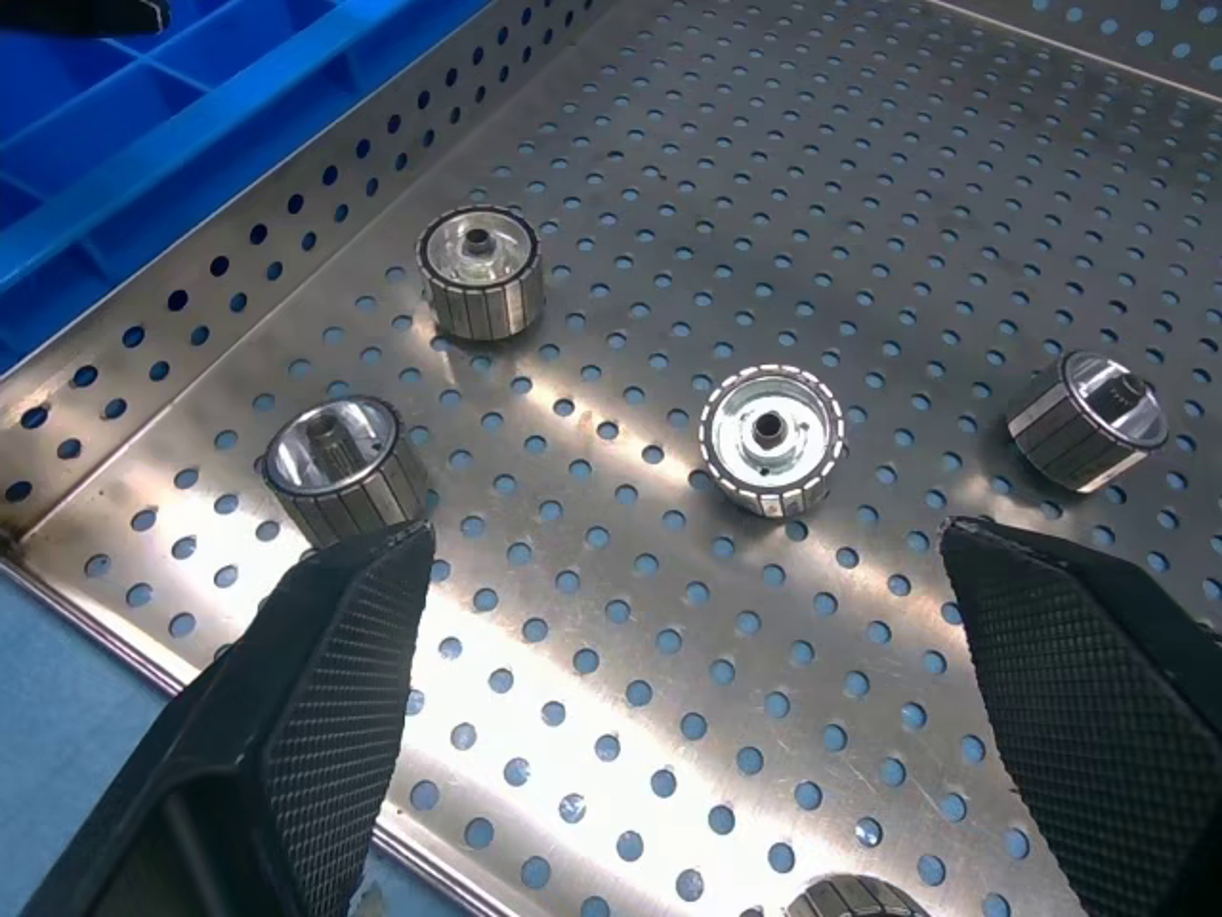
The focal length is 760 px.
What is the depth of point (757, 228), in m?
0.285
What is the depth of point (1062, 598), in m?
0.077
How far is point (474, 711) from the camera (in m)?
0.195
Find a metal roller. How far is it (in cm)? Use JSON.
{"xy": [340, 467], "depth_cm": 20.0}
